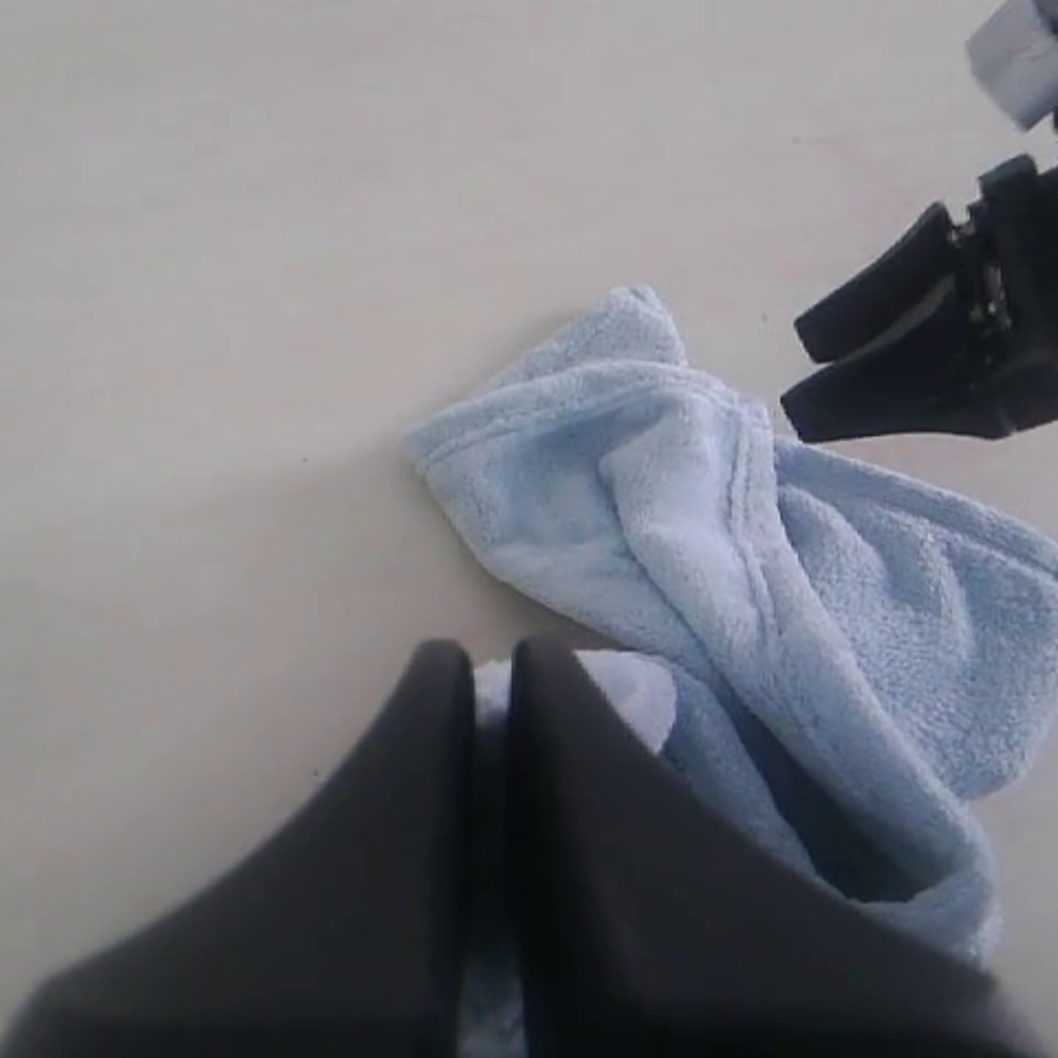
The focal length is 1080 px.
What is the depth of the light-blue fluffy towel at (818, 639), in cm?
42.8
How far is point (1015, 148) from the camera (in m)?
0.647
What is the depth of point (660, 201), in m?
0.595
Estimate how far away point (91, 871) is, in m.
0.381
